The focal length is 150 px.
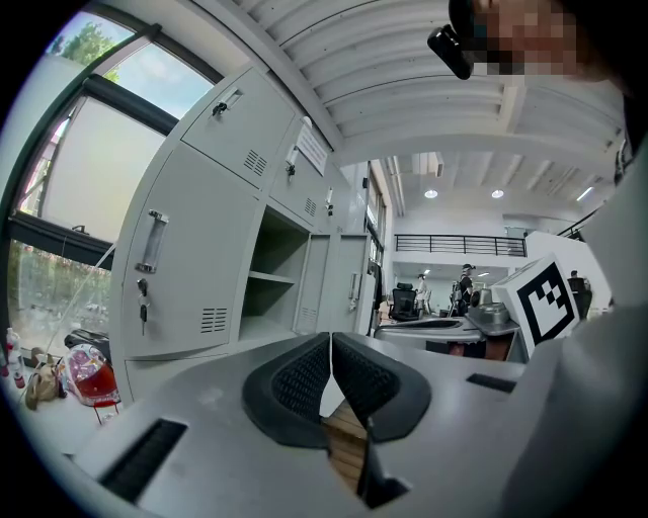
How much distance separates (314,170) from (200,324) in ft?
2.29

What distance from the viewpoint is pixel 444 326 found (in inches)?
5.67

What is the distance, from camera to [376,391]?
0.202ft

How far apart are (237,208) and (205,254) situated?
0.14 meters

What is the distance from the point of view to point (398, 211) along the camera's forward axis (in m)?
6.19

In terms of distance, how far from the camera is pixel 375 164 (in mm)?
4032

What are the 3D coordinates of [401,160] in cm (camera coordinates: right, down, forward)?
(232.3, -307.0, 400.9)

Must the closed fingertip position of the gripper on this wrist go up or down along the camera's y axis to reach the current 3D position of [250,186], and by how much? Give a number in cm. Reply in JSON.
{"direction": "up", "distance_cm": 26.0}

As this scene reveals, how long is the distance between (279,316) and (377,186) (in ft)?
18.33

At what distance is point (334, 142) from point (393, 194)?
4.78 metres

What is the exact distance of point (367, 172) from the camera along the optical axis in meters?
2.82

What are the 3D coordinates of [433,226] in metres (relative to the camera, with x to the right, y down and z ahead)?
(4.364, -1.336, 5.439)

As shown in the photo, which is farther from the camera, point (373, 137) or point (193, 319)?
point (373, 137)

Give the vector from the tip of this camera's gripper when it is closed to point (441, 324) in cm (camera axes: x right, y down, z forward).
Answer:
(12.9, 2.5, 3.9)

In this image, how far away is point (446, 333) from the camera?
0.10m

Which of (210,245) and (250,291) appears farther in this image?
(250,291)

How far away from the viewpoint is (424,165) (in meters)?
3.92

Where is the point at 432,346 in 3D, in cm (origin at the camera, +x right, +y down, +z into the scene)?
(9.0, 7.4, 10.4)

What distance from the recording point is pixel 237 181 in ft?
1.15

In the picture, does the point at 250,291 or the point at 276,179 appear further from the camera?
the point at 250,291

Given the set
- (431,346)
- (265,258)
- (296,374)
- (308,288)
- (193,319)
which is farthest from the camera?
(265,258)

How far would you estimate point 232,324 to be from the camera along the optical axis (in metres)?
0.36

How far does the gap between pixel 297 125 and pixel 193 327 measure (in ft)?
2.52

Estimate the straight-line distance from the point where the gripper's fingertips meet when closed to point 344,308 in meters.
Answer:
0.44

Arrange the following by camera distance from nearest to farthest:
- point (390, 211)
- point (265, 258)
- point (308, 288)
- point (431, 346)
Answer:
point (431, 346) < point (308, 288) < point (265, 258) < point (390, 211)

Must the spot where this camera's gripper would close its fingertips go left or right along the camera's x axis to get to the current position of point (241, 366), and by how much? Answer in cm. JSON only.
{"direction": "left", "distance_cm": 4.9}

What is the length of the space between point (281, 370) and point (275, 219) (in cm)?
53.5
